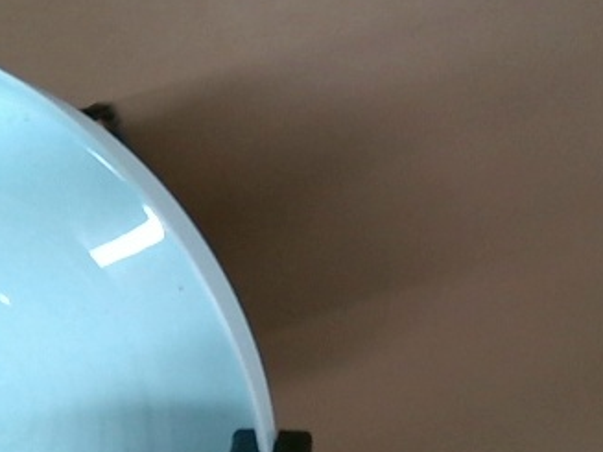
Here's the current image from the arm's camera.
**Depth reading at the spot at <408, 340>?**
In camera coordinates, the spot at <408, 340> has a depth of 19.6 inches.

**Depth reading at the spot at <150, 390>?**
The spot at <150, 390> has a depth from the camera of 7.1 inches.

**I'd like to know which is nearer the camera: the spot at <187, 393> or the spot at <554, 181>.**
Between the spot at <187, 393> and the spot at <554, 181>, the one closer to the camera is the spot at <187, 393>.

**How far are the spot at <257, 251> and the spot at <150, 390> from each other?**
The 3D distance between the spot at <257, 251> and the spot at <150, 390> comes to 12.2 inches.

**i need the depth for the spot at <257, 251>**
The spot at <257, 251> lies at roughly 19.2 inches from the camera.

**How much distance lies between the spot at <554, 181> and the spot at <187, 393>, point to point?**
The spot at <187, 393> lies at a distance from the spot at <554, 181> of about 13.9 inches.

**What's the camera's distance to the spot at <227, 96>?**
From the viewpoint of this photo, the spot at <227, 96> is 18.2 inches away.

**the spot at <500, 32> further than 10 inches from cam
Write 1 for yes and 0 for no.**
1

